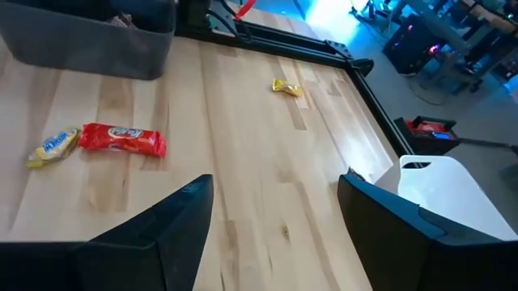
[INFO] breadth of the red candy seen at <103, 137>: 2.4 centimetres.
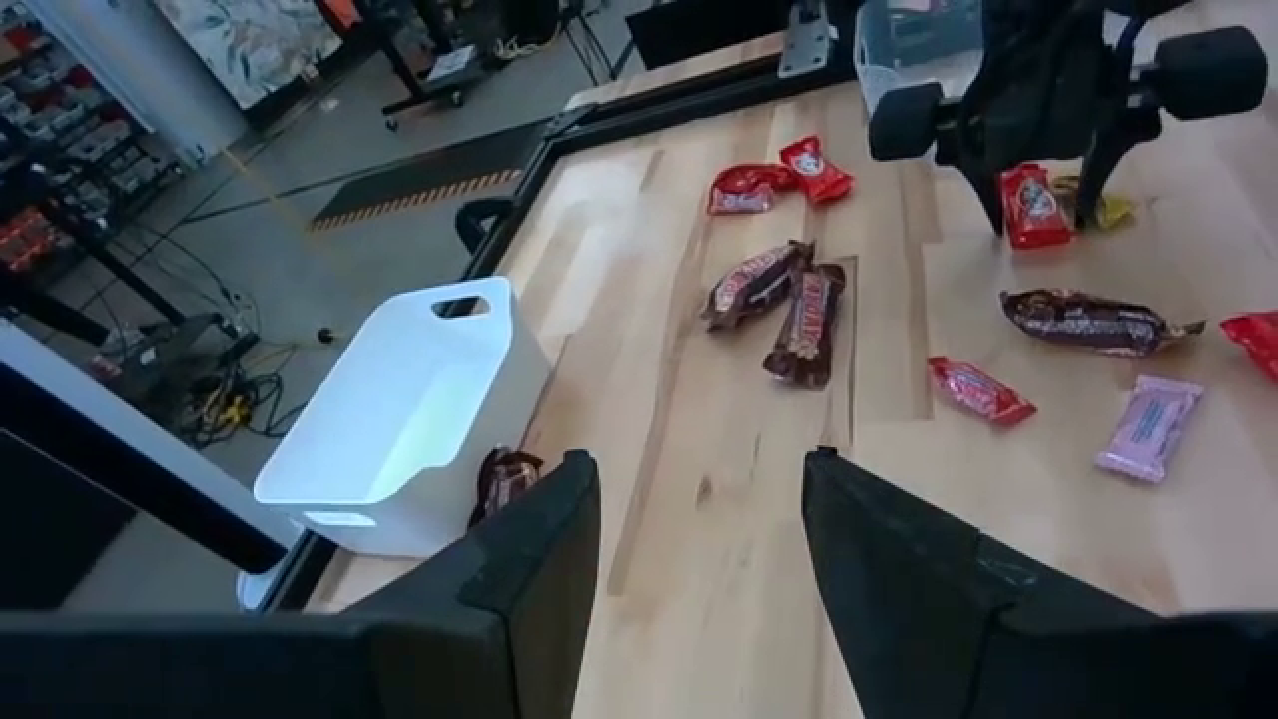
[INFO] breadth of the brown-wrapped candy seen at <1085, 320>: 2.8 centimetres.
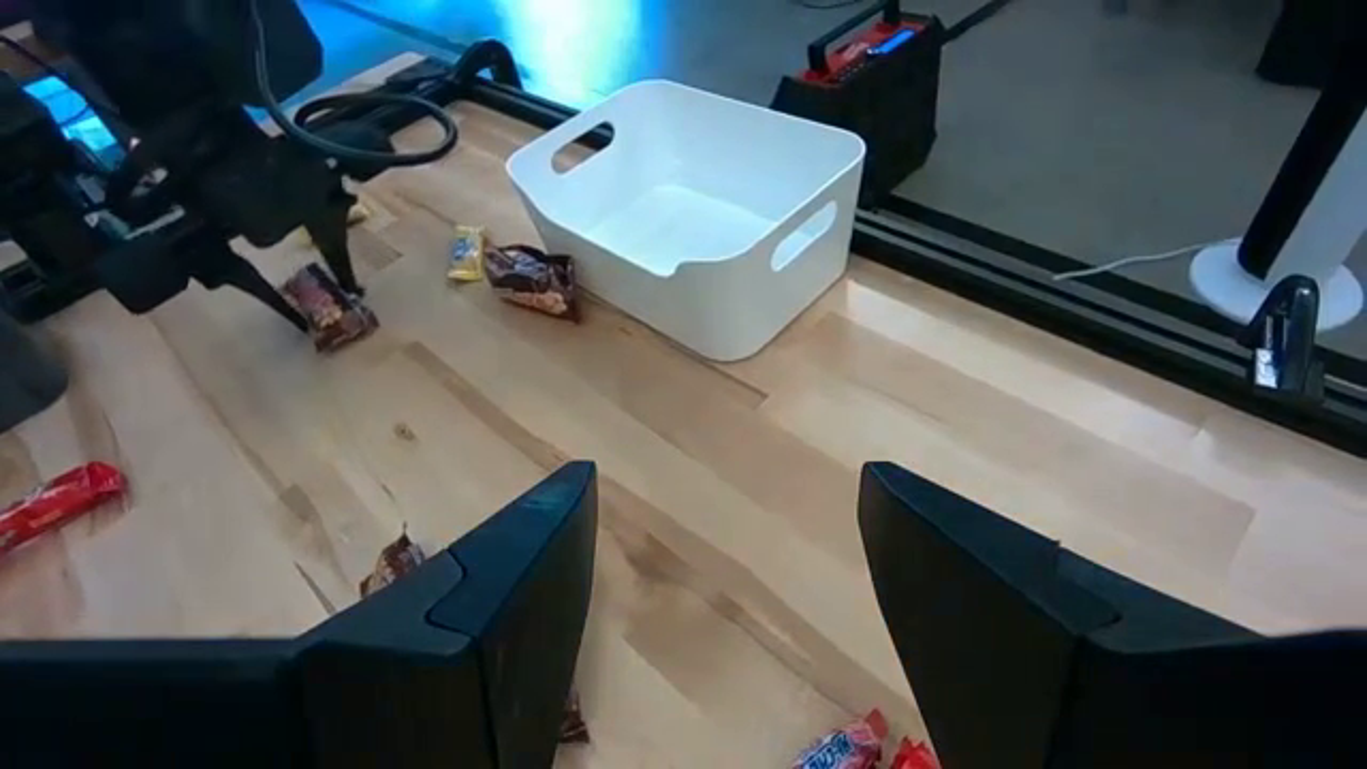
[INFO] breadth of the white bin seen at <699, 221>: 21.9 centimetres.
